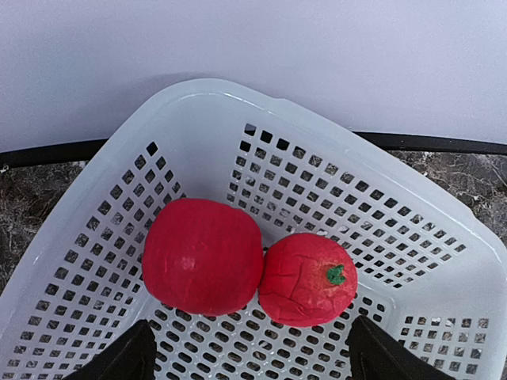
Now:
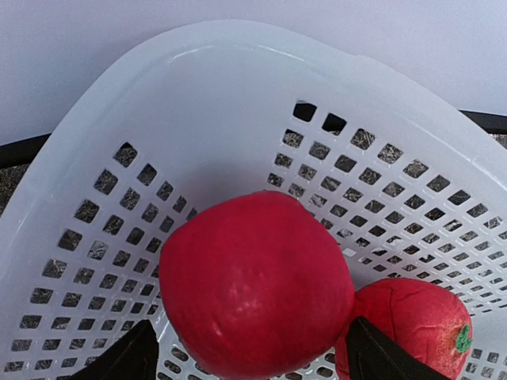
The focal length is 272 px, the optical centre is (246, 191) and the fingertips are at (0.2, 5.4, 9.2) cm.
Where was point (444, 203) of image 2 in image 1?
[338, 182]
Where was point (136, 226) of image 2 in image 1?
[150, 194]
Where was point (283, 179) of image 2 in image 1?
[241, 173]
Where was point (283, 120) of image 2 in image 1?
[239, 135]
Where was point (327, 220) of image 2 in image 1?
[272, 202]
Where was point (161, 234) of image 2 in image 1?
[162, 204]
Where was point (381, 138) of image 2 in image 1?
[292, 143]
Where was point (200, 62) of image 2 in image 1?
[195, 102]
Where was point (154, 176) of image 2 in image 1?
[164, 165]
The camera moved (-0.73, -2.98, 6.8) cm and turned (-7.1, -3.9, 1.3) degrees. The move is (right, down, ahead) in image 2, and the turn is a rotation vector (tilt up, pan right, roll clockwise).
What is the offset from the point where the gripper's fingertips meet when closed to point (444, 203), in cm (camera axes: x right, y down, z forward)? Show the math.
In image 1: (338, 182)
Lens distortion: too large to triangulate
Depth ≈ 8.2 cm
Right of the camera ≈ 7.3 cm
Down from the camera ≈ 0.5 cm
Offset = (right, down, depth) - fingertips = (7.3, 0.5, 8.2) - (0.2, 5.4, 9.2) = (7.1, -4.9, -1.0) cm
Would closing now pinch that exact spot? no
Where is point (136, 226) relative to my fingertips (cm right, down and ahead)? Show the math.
In image 1: (150, 194)
Lens distortion: small
Without the rotation = (150, 194) rotated by (7.1, 3.9, -1.3) degrees = (170, 162)
Parallax in y = 162 - 226 = -64 px
Pixels from centre = 162 - 191 = -29 px
Depth = (focal length * move down - pixels from centre * move ahead) / parallax = (272 * (-2.98) - (-29) * 6.8) / (-64) = (-810.56 - (-197.2)) / (-64) = -613.36 / (-64) = 9.6 cm
Right of the camera ≈ -4.1 cm
Down from the camera ≈ 1.3 cm
Offset = (right, down, depth) - fingertips = (-4.1, 1.3, 9.6) - (0.2, 5.4, 9.2) = (-4.3, -4.1, 0.4) cm
Would closing now pinch that exact spot? no
